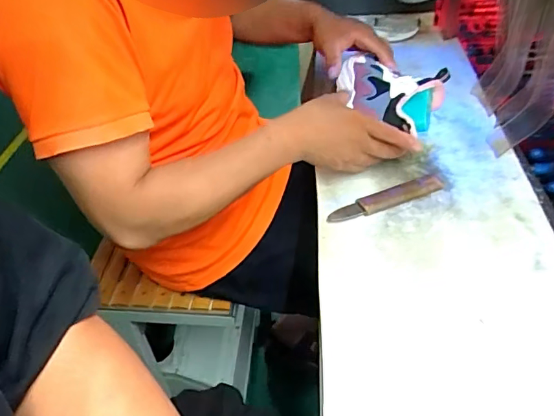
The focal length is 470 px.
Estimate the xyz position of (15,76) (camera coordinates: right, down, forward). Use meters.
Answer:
(-0.262, -0.132, 0.473)

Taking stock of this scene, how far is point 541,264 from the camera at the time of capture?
1.733ft

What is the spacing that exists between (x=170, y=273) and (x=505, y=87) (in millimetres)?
618

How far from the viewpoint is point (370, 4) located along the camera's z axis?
3.384 feet

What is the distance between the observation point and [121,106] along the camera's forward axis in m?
0.498

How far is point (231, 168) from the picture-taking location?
0.556 m

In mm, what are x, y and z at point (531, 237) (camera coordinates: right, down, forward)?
(301, 35, 560)

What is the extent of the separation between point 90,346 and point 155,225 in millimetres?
250

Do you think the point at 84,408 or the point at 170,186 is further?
the point at 170,186

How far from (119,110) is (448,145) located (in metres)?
0.481

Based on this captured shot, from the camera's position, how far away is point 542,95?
665mm

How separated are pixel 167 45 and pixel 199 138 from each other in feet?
0.501

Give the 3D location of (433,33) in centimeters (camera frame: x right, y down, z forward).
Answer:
(34.5, -38.5, 104.6)

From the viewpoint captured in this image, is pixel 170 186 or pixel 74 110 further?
pixel 170 186

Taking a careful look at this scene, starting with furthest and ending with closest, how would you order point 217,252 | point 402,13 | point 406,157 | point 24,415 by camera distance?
1. point 402,13
2. point 217,252
3. point 406,157
4. point 24,415

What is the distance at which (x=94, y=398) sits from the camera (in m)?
0.302

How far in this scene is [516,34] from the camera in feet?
2.459

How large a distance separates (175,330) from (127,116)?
2.467ft

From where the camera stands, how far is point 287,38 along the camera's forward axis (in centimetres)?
80.1

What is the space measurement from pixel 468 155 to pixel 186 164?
41.1cm

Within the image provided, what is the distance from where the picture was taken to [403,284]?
1.713 ft

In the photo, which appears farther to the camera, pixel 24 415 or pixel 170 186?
pixel 170 186

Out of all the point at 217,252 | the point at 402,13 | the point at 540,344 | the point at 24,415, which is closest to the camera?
the point at 24,415
